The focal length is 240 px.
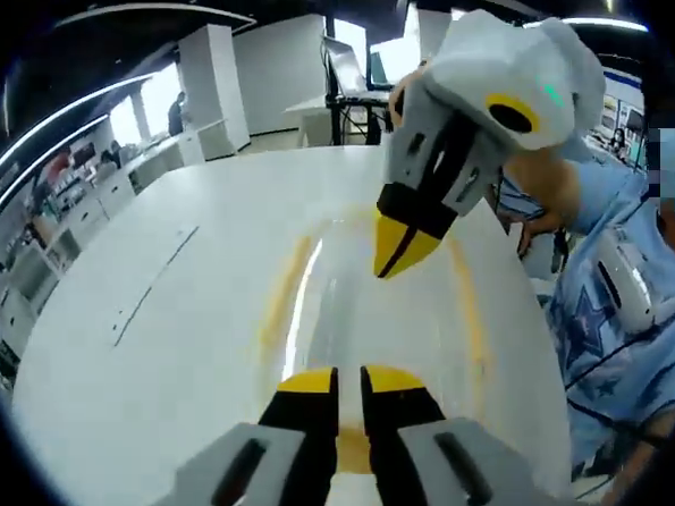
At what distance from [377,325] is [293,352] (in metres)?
0.088

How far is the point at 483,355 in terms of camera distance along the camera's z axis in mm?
185

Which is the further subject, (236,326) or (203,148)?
(203,148)

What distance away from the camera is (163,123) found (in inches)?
137.89

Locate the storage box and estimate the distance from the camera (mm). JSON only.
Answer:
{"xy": [364, 313], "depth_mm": 244}

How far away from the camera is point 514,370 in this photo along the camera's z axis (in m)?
0.164

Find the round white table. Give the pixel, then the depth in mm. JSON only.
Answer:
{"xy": [148, 325], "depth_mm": 246}

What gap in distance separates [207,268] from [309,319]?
0.193 m

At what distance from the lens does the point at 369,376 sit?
9.6 cm

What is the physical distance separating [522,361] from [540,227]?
2.248ft

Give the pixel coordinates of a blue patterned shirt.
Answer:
(614, 325)

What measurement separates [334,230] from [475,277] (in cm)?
21.3

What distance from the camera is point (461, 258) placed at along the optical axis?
0.290 metres

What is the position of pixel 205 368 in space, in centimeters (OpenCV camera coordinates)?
(-14.0, 12.0, 20.3)

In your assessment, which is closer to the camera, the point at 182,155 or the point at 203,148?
the point at 182,155

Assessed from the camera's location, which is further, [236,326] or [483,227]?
[483,227]

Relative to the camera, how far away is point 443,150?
0.129m

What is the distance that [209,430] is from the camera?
15.1cm

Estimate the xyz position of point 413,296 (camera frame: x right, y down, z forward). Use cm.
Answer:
(8.4, 4.8, 25.3)

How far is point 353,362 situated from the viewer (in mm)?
203
